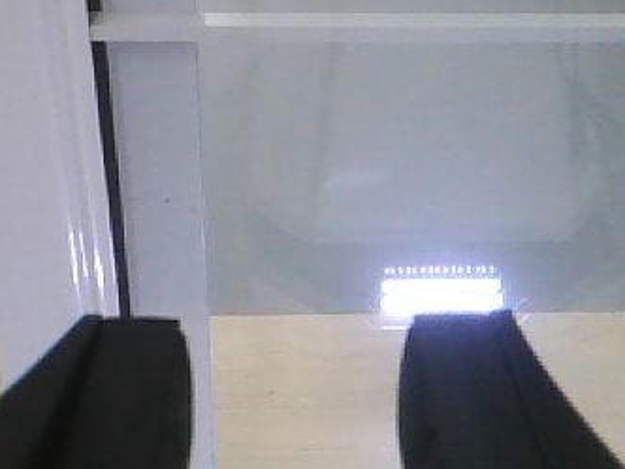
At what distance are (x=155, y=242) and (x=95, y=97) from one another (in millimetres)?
110

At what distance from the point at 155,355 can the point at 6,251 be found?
45.9cm

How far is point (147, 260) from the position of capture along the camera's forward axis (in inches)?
21.78

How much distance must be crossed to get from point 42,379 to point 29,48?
377 millimetres

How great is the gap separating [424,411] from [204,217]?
0.47 m

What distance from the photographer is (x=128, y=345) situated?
0.10 m

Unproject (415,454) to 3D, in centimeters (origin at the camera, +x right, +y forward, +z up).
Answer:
(1.0, 9.9, -2.2)

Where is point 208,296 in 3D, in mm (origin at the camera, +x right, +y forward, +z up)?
(-70, 631, -41)

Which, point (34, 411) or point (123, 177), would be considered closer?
point (34, 411)

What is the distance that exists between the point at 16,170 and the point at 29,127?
3.2 centimetres

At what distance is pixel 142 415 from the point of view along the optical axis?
94 mm

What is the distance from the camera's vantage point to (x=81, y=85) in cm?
46.0

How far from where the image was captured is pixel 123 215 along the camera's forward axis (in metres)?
0.53

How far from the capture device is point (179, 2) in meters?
0.45

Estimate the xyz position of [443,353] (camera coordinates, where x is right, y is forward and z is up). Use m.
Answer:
(0.014, 0.101, -0.012)

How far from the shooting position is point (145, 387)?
0.10 metres

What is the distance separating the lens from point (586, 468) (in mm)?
86

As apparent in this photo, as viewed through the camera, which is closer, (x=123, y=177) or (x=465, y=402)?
(x=465, y=402)

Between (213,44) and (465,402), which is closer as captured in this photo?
(465,402)

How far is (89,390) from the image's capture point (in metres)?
0.10
